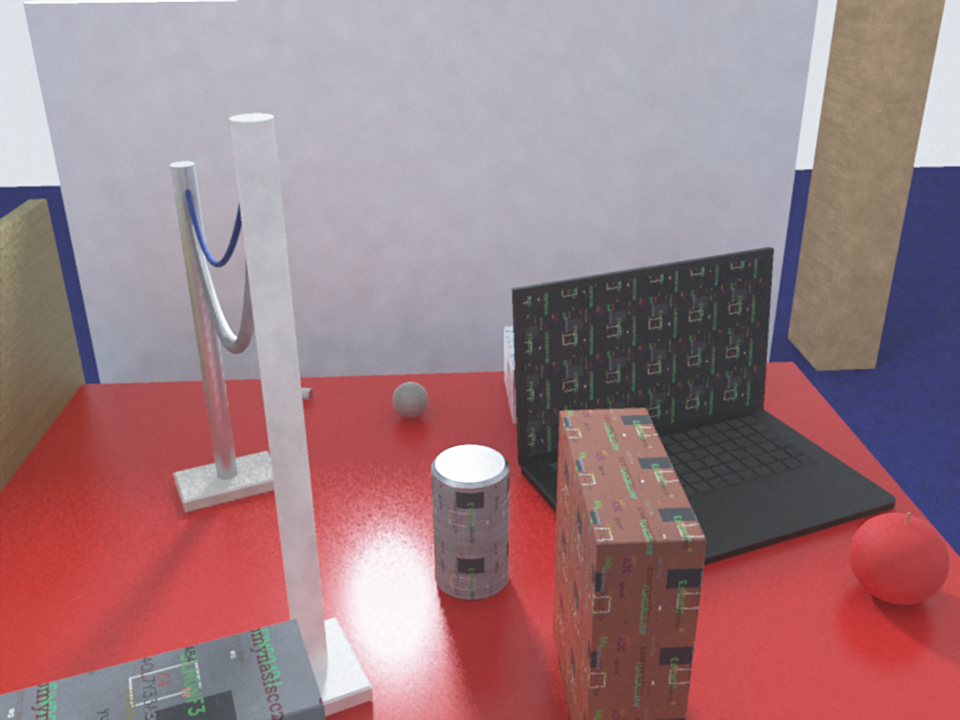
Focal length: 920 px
Need depth of the ball at <410, 400> from the camera.
Answer:
1.075 m
Who is nearer to the camera, the laptop at <689, 391> or the box at <623, 570>?
Answer:
the box
Give me the depth of the spot at <739, 322>.
Answer:
1.036 m
Give me the depth of the can at <471, 522>.
Answer:
0.760 m
Are the camera and the spot at <152, 615> separated by more than 1.9 m? Return a boolean.
Answer:
false
camera to the spot at <748, 334> distance pls
Answer:
1.046 m
What is the Euclidean distance between the box at <623, 570> and the laptop at <689, 391>?
Answer:
0.531 m
